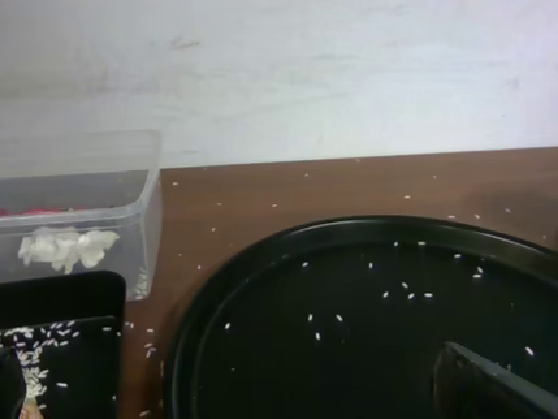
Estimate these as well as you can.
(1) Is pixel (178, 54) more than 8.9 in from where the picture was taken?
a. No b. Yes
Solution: b.
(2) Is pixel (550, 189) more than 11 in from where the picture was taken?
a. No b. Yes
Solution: b.
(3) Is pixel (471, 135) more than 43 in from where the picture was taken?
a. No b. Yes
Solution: a.
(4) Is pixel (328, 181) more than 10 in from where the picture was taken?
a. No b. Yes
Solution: b.
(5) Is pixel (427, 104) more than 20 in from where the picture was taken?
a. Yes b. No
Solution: a.
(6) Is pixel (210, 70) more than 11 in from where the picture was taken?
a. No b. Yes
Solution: b.
